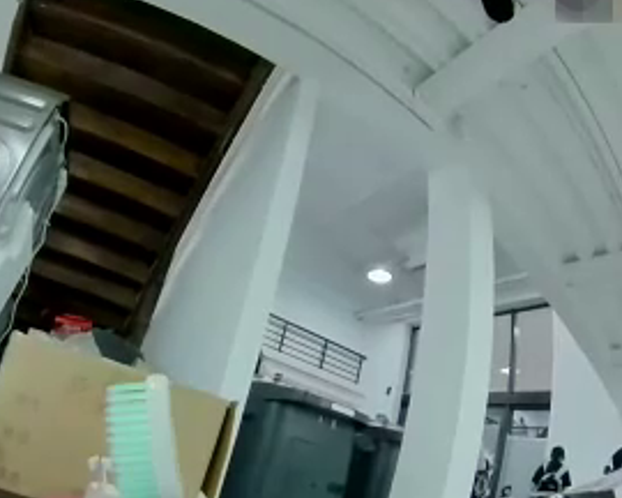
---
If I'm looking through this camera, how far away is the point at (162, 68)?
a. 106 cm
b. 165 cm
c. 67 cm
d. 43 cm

b.

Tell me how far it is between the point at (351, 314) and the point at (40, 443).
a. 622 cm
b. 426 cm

a.

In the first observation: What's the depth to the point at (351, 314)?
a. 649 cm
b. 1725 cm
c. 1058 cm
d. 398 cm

a.

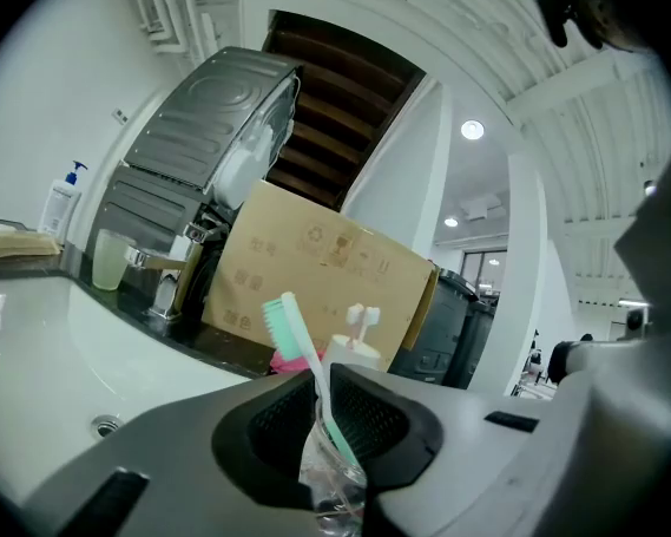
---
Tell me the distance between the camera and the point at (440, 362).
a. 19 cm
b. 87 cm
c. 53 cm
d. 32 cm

b.

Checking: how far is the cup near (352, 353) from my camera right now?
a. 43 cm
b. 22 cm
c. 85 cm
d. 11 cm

b.

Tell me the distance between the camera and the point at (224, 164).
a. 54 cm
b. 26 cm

a.

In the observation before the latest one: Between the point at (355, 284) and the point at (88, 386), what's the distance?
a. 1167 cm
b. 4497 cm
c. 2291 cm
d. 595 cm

d.

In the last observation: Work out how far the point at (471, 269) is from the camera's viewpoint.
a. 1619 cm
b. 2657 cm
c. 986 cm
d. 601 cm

d.

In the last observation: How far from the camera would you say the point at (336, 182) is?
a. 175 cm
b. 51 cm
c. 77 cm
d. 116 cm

a.

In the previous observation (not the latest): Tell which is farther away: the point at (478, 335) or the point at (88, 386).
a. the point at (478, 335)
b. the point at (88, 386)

a.

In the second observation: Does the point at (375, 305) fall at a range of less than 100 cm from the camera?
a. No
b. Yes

b.

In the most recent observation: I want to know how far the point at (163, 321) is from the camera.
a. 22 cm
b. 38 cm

a.

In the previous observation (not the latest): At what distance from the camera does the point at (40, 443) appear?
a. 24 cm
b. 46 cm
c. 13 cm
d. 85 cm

b.

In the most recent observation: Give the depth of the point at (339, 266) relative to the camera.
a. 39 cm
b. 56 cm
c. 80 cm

a.

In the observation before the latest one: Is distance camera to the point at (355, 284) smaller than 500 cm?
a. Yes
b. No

b.

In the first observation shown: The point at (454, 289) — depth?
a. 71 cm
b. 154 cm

b.

